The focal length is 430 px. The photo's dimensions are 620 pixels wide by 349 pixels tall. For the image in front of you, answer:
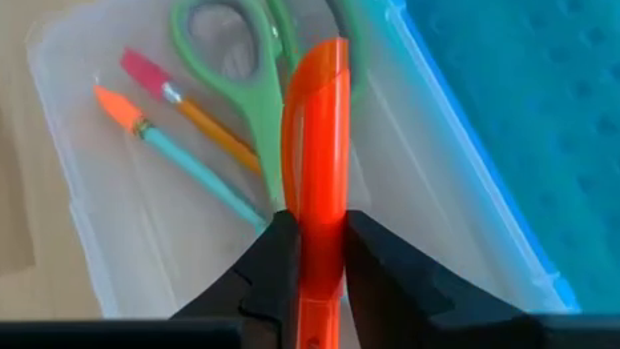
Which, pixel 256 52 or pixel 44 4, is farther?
pixel 44 4

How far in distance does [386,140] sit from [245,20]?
7.7 centimetres

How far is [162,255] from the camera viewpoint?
18.2cm

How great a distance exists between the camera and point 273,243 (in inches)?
3.38

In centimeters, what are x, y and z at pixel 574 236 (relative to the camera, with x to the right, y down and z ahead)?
(10.1, 2.4, 17.4)

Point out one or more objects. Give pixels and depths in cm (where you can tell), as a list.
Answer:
- clear case tray [65,88]
- orange-red pen [319,116]: 9.4 cm
- wooden pencil [217,135]: 18.0 cm
- green pencil [184,161]: 18.3 cm

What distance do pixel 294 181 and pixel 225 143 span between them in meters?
0.085

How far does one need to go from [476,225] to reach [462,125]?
4.1cm

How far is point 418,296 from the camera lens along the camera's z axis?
6.7cm

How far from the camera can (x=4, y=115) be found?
0.196 metres

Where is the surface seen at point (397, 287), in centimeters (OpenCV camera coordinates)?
(1.4, 1.8, 7.1)

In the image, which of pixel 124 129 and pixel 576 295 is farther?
pixel 124 129

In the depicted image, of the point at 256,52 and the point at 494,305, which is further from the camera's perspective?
the point at 256,52

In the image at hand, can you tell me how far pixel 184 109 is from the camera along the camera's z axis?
0.604ft

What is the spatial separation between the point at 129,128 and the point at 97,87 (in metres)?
0.027

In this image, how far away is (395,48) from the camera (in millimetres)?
190

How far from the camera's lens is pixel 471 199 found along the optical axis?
0.587ft

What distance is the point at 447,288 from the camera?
0.070 m
